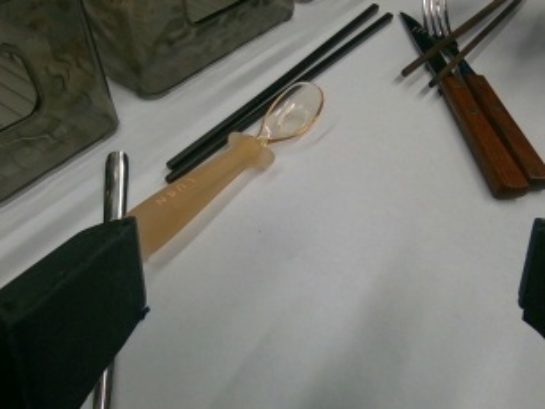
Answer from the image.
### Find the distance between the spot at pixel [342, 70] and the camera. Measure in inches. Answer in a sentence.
The spot at pixel [342, 70] sits 10.2 inches from the camera.

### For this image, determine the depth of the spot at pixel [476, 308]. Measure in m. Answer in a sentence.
The range from the camera to the spot at pixel [476, 308] is 0.156 metres.

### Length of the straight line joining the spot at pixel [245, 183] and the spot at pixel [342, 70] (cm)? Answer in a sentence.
The spot at pixel [245, 183] and the spot at pixel [342, 70] sit about 12.1 centimetres from each other.

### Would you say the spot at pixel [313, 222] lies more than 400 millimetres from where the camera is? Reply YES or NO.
NO

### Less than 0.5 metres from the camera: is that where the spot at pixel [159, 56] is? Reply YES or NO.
YES

